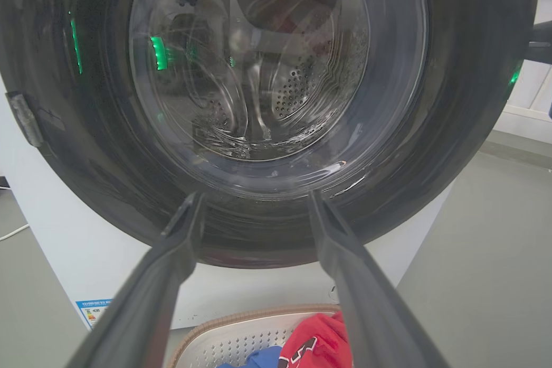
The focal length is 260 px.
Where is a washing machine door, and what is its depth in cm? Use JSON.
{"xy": [460, 131], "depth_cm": 29.8}
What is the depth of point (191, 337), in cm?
35.7
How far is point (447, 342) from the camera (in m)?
0.52
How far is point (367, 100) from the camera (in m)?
0.34
